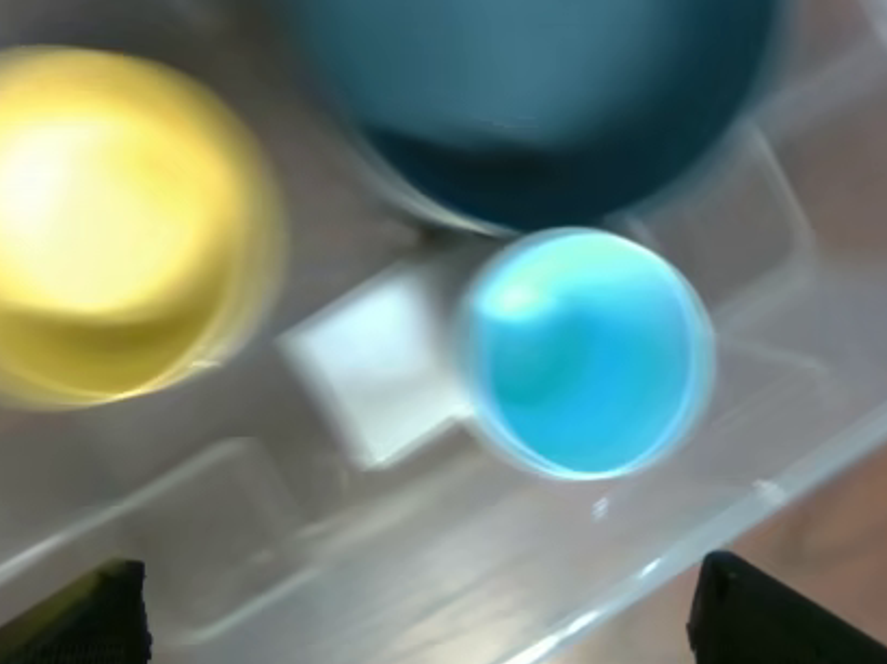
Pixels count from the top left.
If this photo were printed mirror-reversed across a two-page spread, which page would the yellow cup be on, right or left?
Options: left | right
Answer:
right
Were the photo reflected across its horizontal midline, where would the yellow cup end up, left or right?
Options: right | left
Answer:
left
